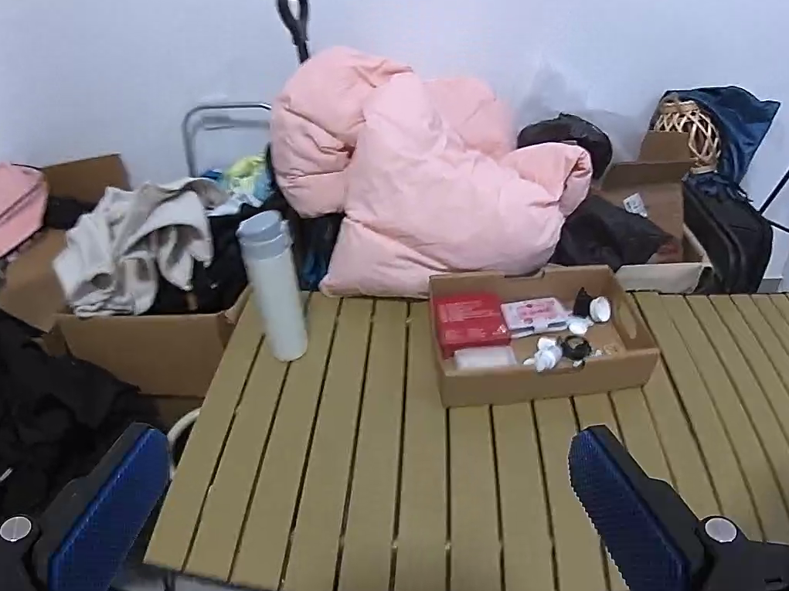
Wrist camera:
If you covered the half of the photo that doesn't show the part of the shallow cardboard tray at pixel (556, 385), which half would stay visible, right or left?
Right
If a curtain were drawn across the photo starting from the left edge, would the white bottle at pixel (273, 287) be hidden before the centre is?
Yes
